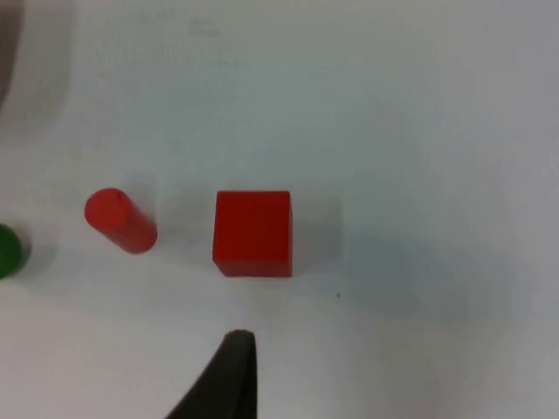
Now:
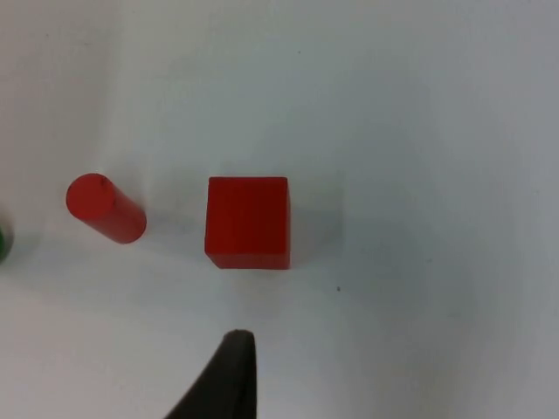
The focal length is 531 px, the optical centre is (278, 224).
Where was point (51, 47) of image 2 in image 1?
[70, 72]
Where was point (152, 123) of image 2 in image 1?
[163, 142]
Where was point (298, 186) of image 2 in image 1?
[299, 200]
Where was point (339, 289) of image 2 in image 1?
[338, 296]
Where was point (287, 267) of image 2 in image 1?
[290, 275]
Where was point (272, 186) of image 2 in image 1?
[276, 199]
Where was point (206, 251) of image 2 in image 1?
[214, 259]
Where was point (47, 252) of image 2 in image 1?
[64, 262]
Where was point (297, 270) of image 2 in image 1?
[299, 277]
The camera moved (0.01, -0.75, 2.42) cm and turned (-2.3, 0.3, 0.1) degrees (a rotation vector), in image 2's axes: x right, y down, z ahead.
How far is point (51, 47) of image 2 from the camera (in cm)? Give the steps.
In image 1: (70, 72)
Lens distortion: small
With the camera's turn undone = (70, 72) rotated by (2.3, -0.3, -0.1) degrees = (64, 49)
Shift in x = 64 - 51 = 13 px
Pixels from centre = 64 - 278 = -214 px
Depth = (focal length × move right - pixels from centre × move ahead) / shift = (531 × 0.01 - (-214) × 2.42) / 13 = (5.31 - (-517.88)) / 13 = 523.19 / 13 = 40.2 cm
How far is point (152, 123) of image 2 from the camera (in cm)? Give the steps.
In image 1: (163, 142)
Lens distortion: small
With the camera's turn undone = (163, 142) rotated by (2.3, -0.3, -0.1) degrees = (159, 120)
Shift in x = 159 - 152 = 7 px, too small to triangulate
Depth ≈ 38.5 cm
